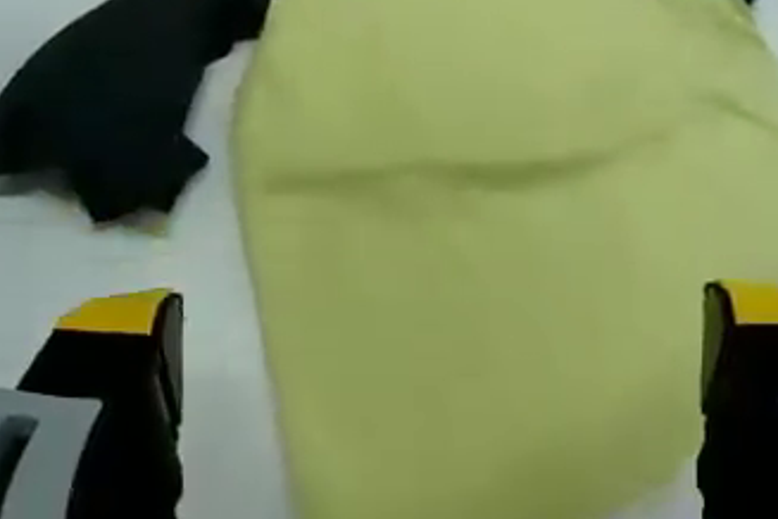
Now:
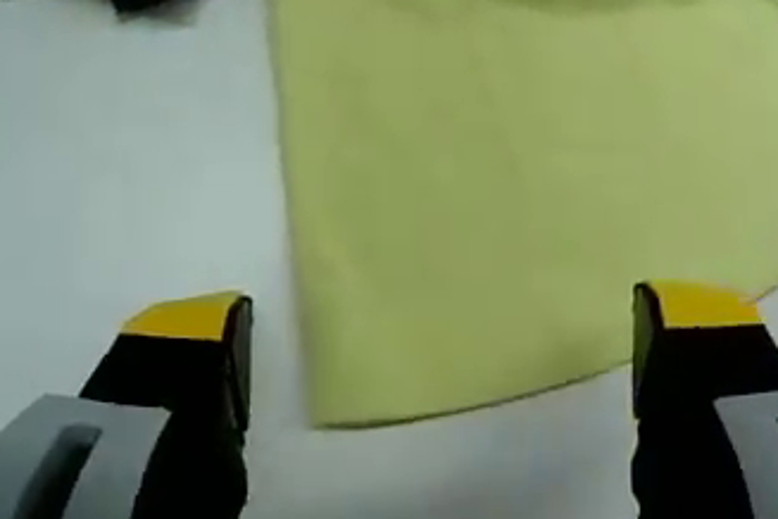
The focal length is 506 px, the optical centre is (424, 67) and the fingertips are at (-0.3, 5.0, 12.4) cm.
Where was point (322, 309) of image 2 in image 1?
[313, 484]
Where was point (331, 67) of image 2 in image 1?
[311, 281]
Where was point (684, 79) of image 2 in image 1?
[657, 230]
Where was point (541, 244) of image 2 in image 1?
[518, 422]
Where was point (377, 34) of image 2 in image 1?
[348, 238]
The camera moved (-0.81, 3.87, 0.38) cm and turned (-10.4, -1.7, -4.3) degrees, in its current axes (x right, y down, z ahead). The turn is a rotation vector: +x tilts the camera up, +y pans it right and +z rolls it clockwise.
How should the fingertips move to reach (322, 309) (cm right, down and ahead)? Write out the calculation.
Same point in image 1: (313, 484)
Lens distortion: too large to triangulate
Depth ≈ 12.2 cm
Right of the camera ≈ -2.7 cm
Down from the camera ≈ 6.5 cm
From the fingertips = (right, down, depth) − fingertips = (-2.7, 6.5, 12.2) − (-0.3, 5.0, 12.4) = (-2.4, 1.5, -0.2) cm
Between the fingers? maybe
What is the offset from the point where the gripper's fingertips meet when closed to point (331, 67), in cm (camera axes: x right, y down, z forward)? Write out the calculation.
Same point in image 1: (311, 281)
Lens distortion: too large to triangulate
Depth ≈ 16.6 cm
Right of the camera = (x − centre x) × depth ÷ focal length = (331 − 424) × 16.6 ÷ 506 = -3.1 cm
Down from the camera = (y − centre y) × depth ÷ focal length = (67 − 67) × 16.6 ÷ 506 = 0.0 cm
From the fingertips = (right, down, depth) − fingertips = (-3.1, 0.0, 16.6) − (-0.3, 5.0, 12.4) = (-2.8, -5.0, 4.2) cm
Between the fingers? no
